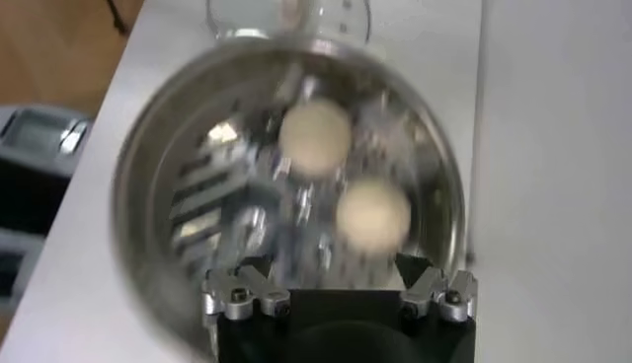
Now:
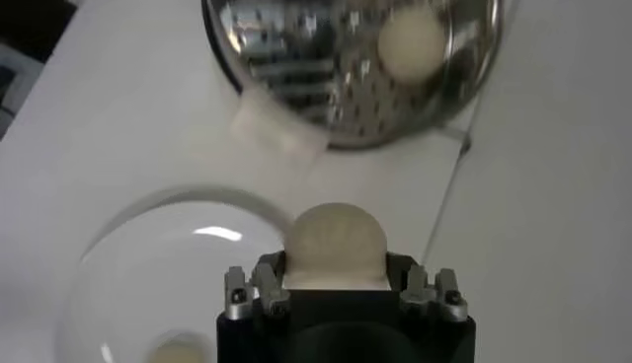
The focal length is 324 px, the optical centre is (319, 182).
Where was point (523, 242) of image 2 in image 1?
[574, 310]
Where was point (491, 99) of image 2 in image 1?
[478, 167]
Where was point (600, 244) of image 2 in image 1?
out of view
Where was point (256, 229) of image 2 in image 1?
out of view
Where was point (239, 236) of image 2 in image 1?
out of view
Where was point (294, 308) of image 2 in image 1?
on the gripper
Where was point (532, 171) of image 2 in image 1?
[553, 226]
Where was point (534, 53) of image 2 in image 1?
[507, 106]
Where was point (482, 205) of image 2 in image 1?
[510, 286]
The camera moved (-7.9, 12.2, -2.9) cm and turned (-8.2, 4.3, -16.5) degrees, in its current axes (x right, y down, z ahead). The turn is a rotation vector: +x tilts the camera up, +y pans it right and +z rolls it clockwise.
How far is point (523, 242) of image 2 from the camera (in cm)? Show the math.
Same point in image 1: (574, 310)
Lens distortion: small
With the camera's turn undone = (574, 310) rotated by (8.2, -4.3, 16.5) degrees = (490, 311)
Shift in y = 311 − 242 = 69 px
Pixels from centre = 311 − 182 = 129 px
Depth = (focal length × move down − pixels from centre × move ahead) ÷ shift = (324 × 12.2 − 129 × (-2.9)) ÷ 69 = (3952.8 − (-374.1)) ÷ 69 = 4326.9 ÷ 69 = 62.7 cm
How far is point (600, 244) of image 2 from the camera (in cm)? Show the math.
Same point in image 1: out of view, so can't triangulate
Depth by eye ≈ 66.5 cm
